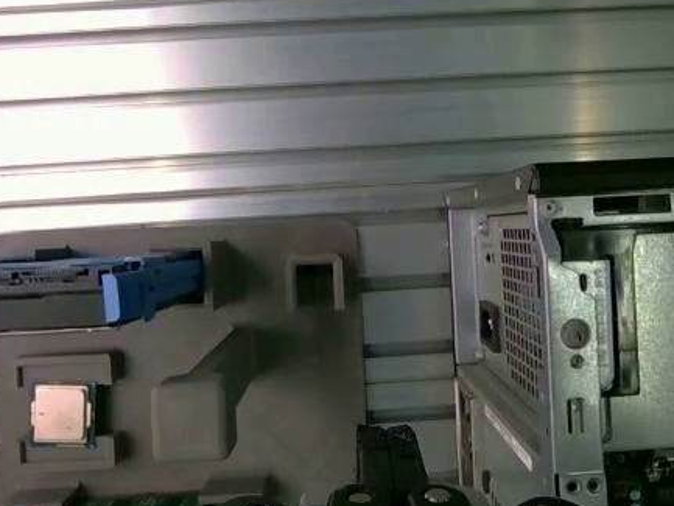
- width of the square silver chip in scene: 3.4 centimetres
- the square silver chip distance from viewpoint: 34.6 centimetres
